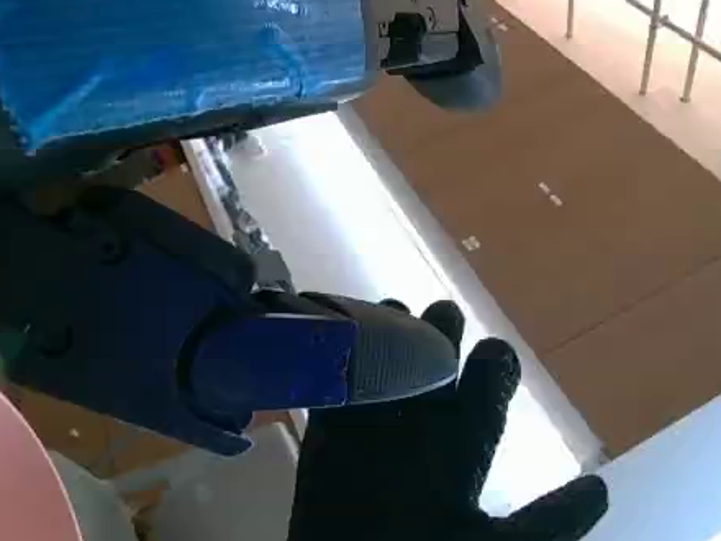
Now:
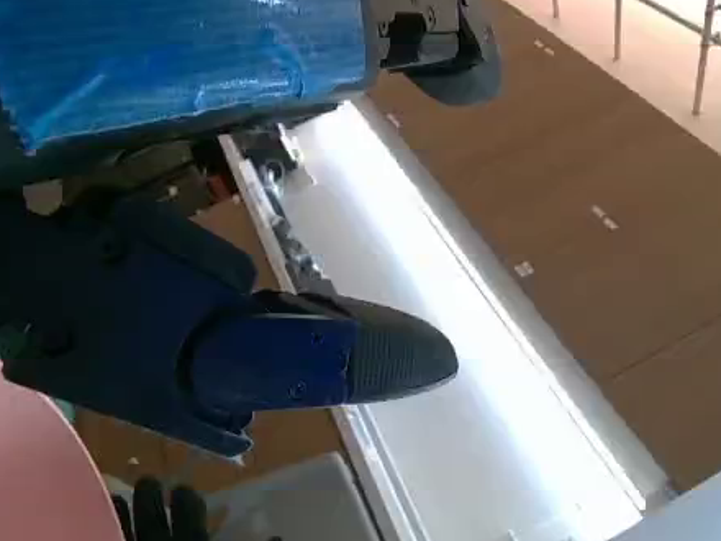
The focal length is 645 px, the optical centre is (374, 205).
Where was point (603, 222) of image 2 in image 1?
[549, 199]
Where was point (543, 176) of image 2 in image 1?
[492, 151]
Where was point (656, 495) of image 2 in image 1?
[591, 459]
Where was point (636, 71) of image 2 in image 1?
[587, 50]
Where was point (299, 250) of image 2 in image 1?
[247, 221]
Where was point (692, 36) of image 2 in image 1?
[641, 18]
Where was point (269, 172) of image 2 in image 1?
[218, 142]
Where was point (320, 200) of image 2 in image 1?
[269, 170]
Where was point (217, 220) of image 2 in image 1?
[165, 191]
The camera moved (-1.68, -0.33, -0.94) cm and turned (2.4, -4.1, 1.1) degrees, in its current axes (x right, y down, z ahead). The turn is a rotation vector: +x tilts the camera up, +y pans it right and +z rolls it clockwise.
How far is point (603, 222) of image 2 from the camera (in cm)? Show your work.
Same point in image 1: (549, 199)
Lens distortion: small
Corrected for the turn = (549, 199) rotated by (-2.4, 4.1, -1.1) degrees = (600, 222)
Shift in x = 600 - 603 = -3 px, too small to triangulate
Depth ≈ 229.6 cm
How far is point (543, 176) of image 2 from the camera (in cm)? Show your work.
Same point in image 1: (492, 151)
Lens distortion: small
Corrected for the turn = (492, 151) rotated by (-2.4, 4.1, -1.1) degrees = (539, 175)
Shift in x = 539 - 543 = -4 px, too small to triangulate
Depth ≈ 252.2 cm
